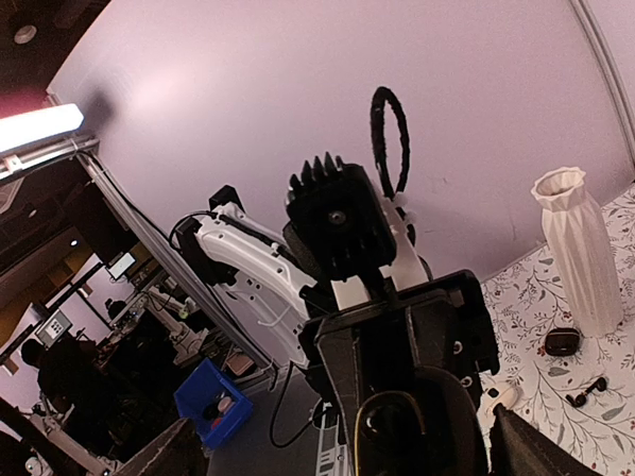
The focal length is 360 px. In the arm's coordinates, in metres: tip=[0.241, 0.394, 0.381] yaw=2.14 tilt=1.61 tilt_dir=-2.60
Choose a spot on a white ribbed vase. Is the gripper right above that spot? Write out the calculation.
White ribbed vase: at (575, 227)
Where the gripper would land: (363, 453)
Error right in the image ≈ 0.204 m
Error up in the image ≈ 0.266 m
Image right, in the arm's axes = (cos(yaw), sin(yaw)) = (cos(2.14), sin(2.14)) = (-0.539, 0.842)
Image up, in the arm's axes = (-sin(yaw), cos(yaw)) = (-0.842, -0.539)
Move = error right × image right + error up × image up = 0.204 × (-0.539, 0.842) + 0.266 × (-0.842, -0.539) = (-0.334, 0.028) m
Target = tip + move = (0.241, 0.394) + (-0.334, 0.028) = (-0.093, 0.422) m
Length of the move = √((-0.334)² + 0.028²) = 0.335 m
Lined up (within 0.02 m)? 0.335 ≥ 0.02, so no
